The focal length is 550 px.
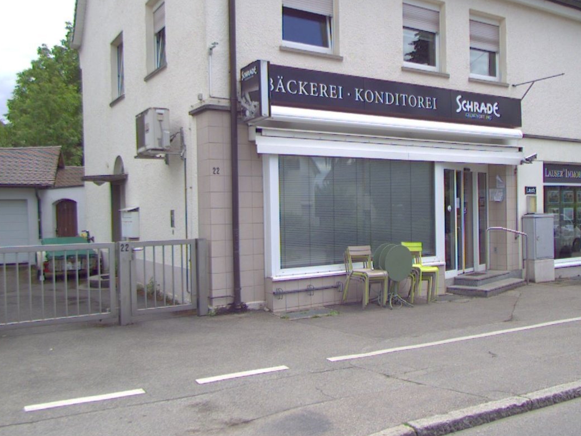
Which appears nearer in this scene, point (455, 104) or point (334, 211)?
point (334, 211)

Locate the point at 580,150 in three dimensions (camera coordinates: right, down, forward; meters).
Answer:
(7.38, -1.64, 13.84)

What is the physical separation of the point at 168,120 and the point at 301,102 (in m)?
2.41

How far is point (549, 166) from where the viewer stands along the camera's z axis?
1346 centimetres

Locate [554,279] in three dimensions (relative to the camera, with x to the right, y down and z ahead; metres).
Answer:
(5.77, 1.29, 11.89)

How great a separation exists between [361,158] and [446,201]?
462 centimetres

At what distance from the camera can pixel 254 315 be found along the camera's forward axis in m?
8.20

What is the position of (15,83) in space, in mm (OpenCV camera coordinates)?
(-20983, -9862, 42161)

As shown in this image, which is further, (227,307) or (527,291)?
(527,291)

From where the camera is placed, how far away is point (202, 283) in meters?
8.50

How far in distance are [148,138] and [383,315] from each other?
4680mm

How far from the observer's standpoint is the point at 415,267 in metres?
9.50

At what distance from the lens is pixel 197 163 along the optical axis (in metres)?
8.72

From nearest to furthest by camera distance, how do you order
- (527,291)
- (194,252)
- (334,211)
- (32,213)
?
(194,252)
(334,211)
(527,291)
(32,213)

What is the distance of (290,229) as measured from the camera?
9.15 metres

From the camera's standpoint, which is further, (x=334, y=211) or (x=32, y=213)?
(x=32, y=213)

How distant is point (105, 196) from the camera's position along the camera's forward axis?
45.8 feet

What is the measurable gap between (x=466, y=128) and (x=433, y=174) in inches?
49.0

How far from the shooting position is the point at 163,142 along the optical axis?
923 centimetres

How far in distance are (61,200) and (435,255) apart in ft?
39.3

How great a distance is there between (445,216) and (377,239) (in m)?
3.95

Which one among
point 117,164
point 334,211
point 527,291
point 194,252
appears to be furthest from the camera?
point 117,164

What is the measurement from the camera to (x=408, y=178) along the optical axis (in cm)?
1062
